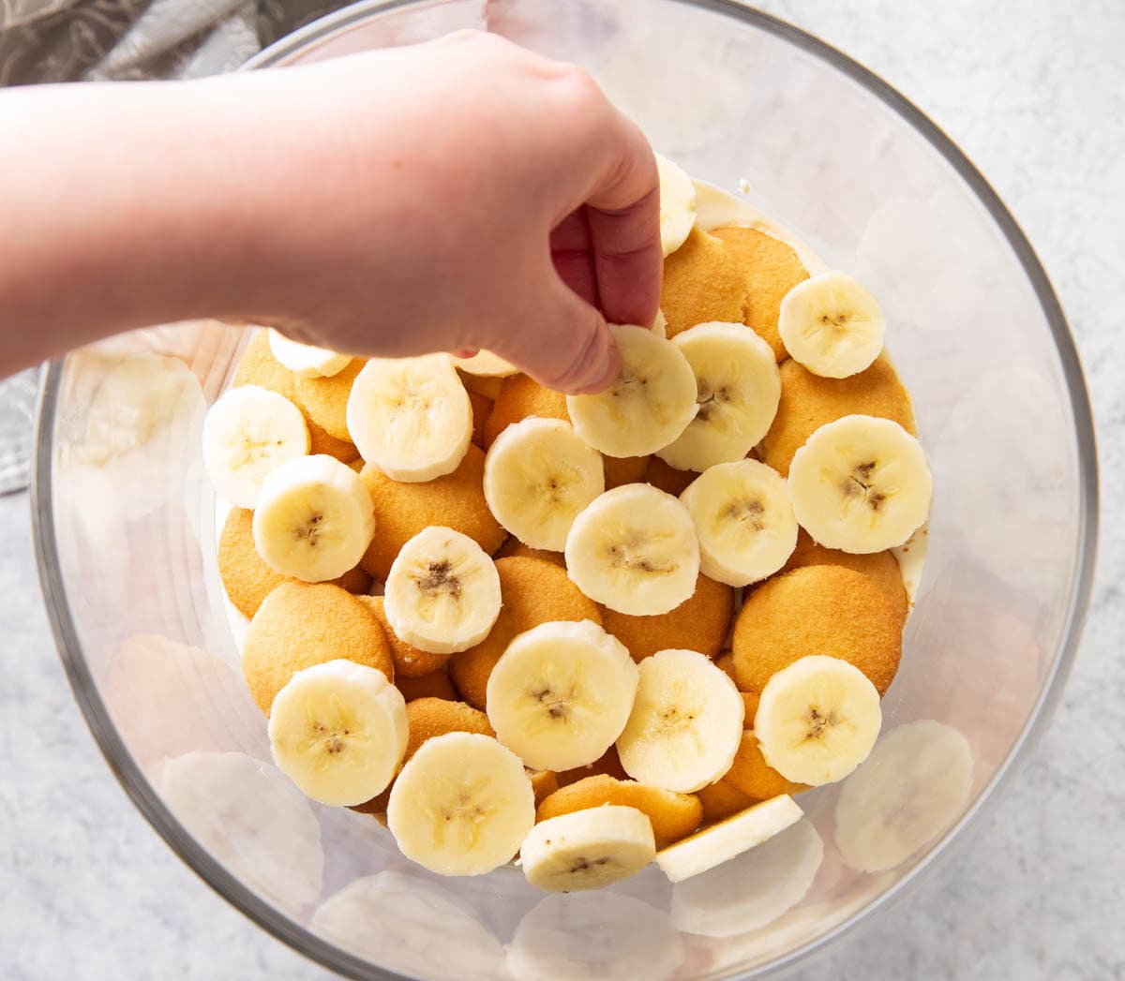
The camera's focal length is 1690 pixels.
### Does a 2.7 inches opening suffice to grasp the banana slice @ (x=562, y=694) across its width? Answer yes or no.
Yes.

